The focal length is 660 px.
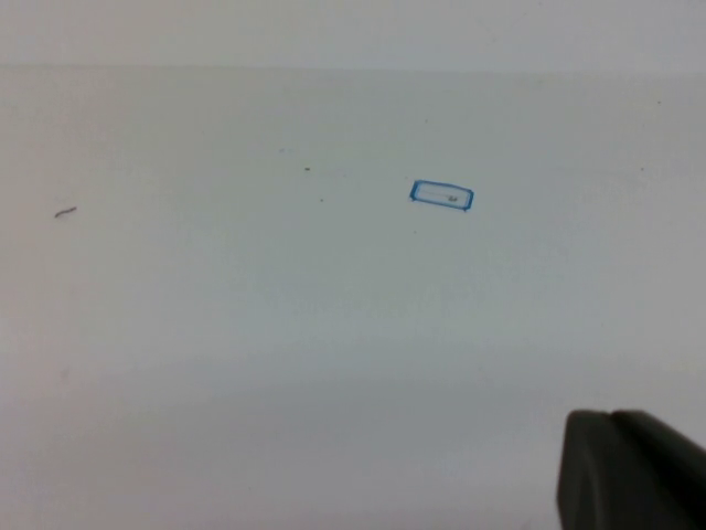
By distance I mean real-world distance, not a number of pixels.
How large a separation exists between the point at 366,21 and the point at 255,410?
0.345 meters

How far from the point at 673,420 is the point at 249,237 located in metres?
0.235

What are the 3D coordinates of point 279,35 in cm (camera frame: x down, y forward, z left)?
(-18.5, 52.4, 5.0)

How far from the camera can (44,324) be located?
0.327 meters

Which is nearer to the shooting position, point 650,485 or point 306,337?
point 650,485

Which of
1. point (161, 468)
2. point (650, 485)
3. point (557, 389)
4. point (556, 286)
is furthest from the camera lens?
point (556, 286)

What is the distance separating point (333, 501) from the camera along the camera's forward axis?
0.877ft

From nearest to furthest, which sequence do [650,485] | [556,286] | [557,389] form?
[650,485] → [557,389] → [556,286]

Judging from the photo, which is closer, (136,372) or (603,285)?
(136,372)

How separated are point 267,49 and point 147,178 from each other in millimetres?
173

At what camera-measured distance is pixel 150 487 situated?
10.52 inches

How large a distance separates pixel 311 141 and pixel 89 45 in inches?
7.96

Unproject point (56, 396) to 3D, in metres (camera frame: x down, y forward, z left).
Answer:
(0.055, 0.296, 0.127)

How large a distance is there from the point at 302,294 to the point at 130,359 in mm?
91

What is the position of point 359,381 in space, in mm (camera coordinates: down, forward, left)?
(51, 312, -7)

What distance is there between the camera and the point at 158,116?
47.5cm

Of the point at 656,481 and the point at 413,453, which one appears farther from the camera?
the point at 413,453

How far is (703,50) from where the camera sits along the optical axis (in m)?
0.553

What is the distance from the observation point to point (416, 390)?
0.310m

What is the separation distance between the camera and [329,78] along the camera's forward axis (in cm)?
53.0

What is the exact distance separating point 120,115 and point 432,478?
339 mm

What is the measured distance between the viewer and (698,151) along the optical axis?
477 mm

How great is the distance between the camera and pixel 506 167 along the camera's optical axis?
0.451 meters
